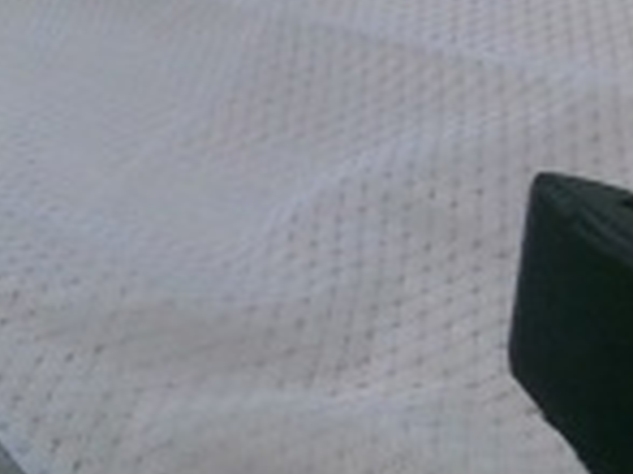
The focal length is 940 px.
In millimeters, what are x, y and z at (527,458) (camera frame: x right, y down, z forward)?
(42, 45, 210)

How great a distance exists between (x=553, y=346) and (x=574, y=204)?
1.4 cm

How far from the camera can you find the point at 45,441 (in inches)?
8.66

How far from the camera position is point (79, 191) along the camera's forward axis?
294mm

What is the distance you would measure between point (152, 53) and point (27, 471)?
186 mm

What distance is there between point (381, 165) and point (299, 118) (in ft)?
0.121

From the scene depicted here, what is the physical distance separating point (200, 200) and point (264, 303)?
1.97 inches

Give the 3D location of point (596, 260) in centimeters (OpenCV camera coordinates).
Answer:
(2.5, 0.2, 9.2)

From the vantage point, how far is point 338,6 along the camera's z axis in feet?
1.189

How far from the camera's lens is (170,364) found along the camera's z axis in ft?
0.774

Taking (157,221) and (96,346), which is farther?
(157,221)

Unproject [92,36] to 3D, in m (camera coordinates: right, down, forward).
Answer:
(-0.090, -0.081, 0.367)

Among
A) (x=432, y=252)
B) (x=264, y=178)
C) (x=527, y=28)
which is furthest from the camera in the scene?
(x=527, y=28)

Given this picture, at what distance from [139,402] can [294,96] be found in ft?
0.435

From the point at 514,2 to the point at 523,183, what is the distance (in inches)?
3.98

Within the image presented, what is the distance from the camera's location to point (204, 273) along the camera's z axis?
0.261 meters

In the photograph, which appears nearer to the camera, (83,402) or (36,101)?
(83,402)

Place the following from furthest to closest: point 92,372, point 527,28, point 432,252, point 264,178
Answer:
point 527,28 → point 264,178 → point 432,252 → point 92,372

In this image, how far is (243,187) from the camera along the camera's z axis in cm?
28.7

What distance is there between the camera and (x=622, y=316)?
0.089 m

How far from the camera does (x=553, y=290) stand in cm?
10.0

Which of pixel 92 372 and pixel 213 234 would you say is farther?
pixel 213 234

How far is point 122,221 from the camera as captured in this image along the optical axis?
281 mm
